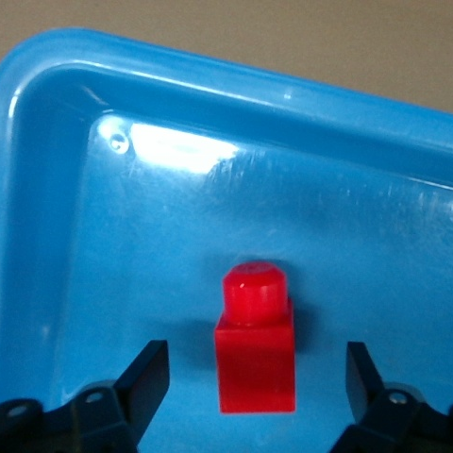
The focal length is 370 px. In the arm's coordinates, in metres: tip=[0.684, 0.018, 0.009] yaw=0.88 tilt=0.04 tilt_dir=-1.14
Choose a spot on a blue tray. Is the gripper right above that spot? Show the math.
Blue tray: at (417, 227)
Where the gripper would land: (256, 368)
Offset right in the image ≈ 0.073 m
Offset up in the image ≈ 0.062 m
Image right, in the arm's axes = (cos(yaw), sin(yaw)) = (cos(0.88), sin(0.88)) = (0.637, 0.771)
Image up, in the arm's axes = (-sin(yaw), cos(yaw)) = (-0.771, 0.637)
Move = offset right × image right + offset up × image up = 0.073 × (0.637, 0.771) + 0.062 × (-0.771, 0.637) = (-0.001, 0.096) m
Goal = tip + move = (0.684, 0.018) + (-0.001, 0.096) = (0.683, 0.114) m
Length of the move = √((-0.001)² + 0.096²) = 0.096 m
Lined up (within 0.02 m)? 0.096 ≥ 0.02, so no
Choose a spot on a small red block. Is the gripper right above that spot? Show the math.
Small red block: at (255, 330)
Where the gripper would land: (256, 368)
Offset right in the image ≈ 0.002 m
Offset up in the image ≈ 0.026 m
Image right, in the arm's axes = (cos(yaw), sin(yaw)) = (cos(0.88), sin(0.88)) = (0.637, 0.771)
Image up, in the arm's axes = (-sin(yaw), cos(yaw)) = (-0.771, 0.637)
Move = offset right × image right + offset up × image up = 0.002 × (0.637, 0.771) + 0.026 × (-0.771, 0.637) = (-0.019, 0.018) m
Goal = tip + move = (0.684, 0.018) + (-0.019, 0.018) = (0.665, 0.036) m
Length of the move = √((-0.019)² + 0.018²) = 0.026 m
Lined up (within 0.02 m)? 0.026 ≥ 0.02, so no
